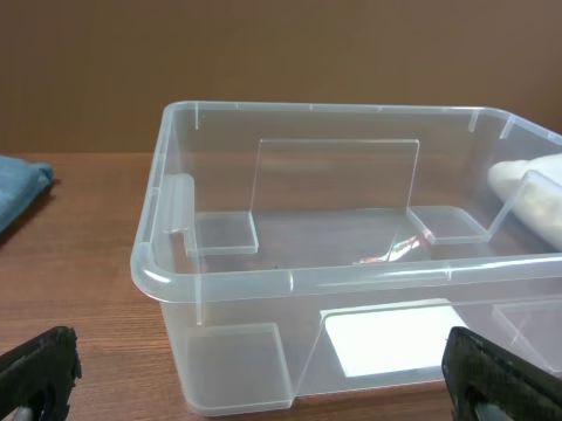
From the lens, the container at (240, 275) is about 17 centimeters away.
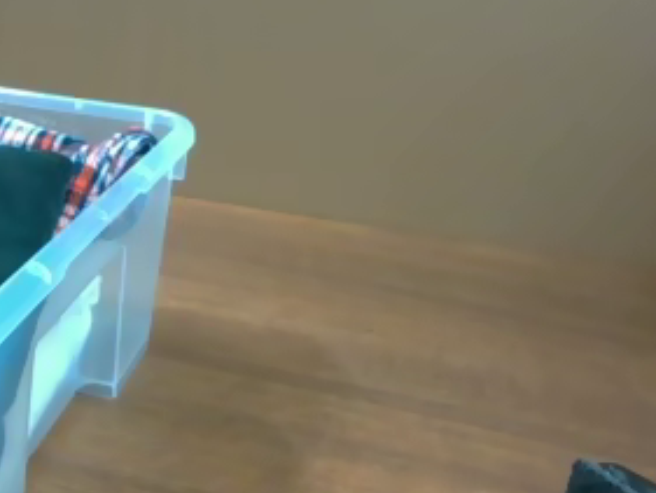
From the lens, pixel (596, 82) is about 57 centimeters away.
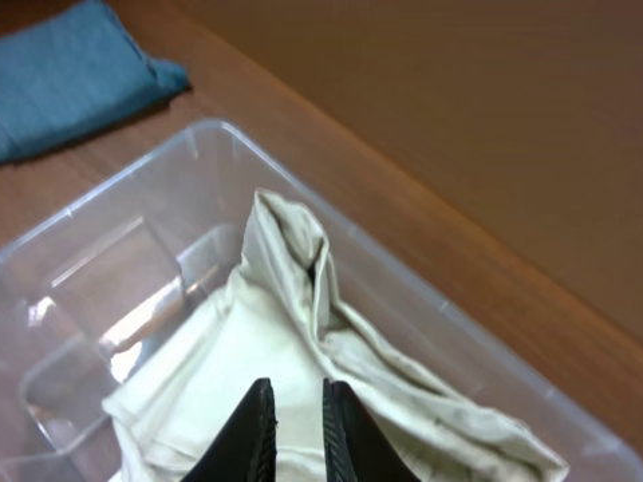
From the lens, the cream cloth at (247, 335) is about 35 centimeters away.
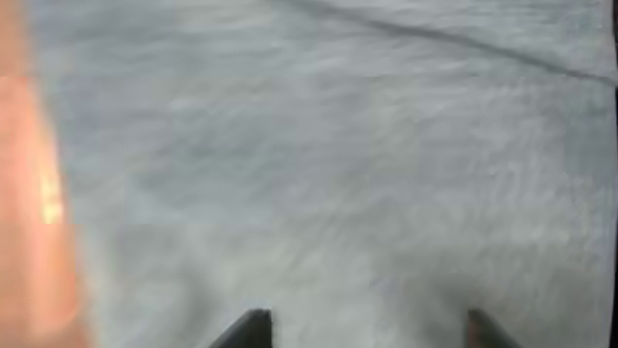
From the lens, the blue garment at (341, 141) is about 15 centimeters away.
